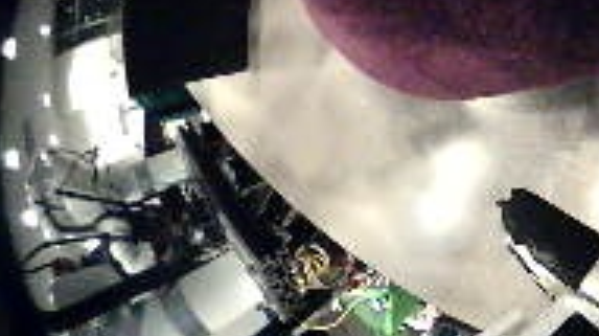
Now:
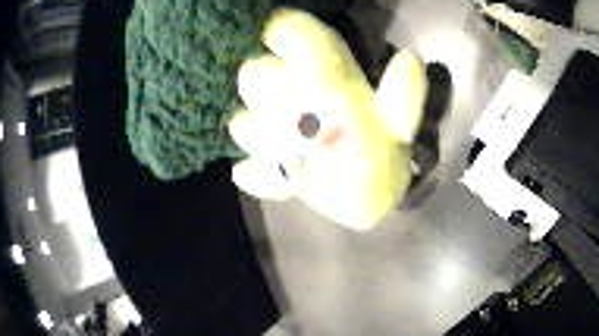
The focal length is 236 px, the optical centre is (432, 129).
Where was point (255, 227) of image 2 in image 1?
out of view
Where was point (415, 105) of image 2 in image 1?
moved
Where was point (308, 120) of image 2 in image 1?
moved
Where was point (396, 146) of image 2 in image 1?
out of view
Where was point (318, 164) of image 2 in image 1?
moved
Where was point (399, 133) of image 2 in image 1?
out of view
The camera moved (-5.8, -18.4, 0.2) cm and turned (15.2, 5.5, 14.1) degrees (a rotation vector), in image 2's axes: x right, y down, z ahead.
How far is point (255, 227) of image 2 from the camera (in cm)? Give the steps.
Match in image 1: out of view, so can't triangulate
Estimated depth ≈ 18.1 cm
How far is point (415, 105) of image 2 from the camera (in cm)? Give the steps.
Match in image 1: it moved, so can't triangulate
Estimated depth ≈ 8.4 cm
